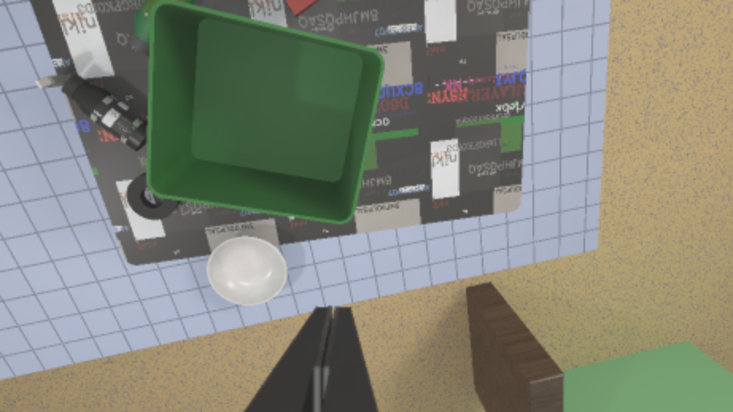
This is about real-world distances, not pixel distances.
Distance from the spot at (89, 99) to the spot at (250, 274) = 330 millimeters
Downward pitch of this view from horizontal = 70°
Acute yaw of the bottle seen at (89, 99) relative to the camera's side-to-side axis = 43°
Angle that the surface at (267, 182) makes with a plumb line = 0°
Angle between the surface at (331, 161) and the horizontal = 0°
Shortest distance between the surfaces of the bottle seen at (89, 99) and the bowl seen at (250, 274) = 172 millimeters
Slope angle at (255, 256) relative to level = 2°
